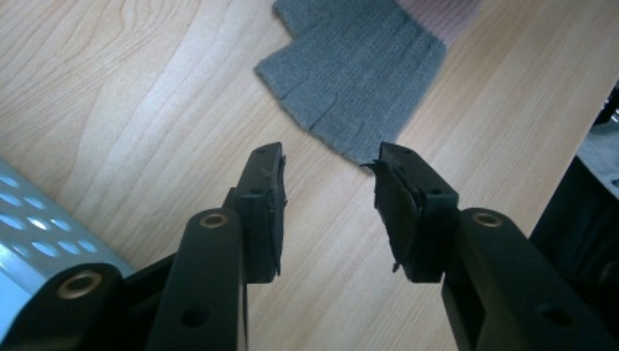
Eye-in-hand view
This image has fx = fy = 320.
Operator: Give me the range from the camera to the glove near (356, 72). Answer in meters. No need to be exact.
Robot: Depth: 0.20 m.
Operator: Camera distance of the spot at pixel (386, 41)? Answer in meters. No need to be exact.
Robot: 0.20 m or so.
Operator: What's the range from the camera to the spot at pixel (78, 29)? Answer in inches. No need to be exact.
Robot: Roughly 7 in.
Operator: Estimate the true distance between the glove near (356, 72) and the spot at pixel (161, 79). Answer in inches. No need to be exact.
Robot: Around 5 in.
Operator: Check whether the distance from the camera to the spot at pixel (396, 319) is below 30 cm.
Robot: Yes
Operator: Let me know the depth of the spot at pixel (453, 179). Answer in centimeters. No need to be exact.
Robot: It's about 20 cm away.
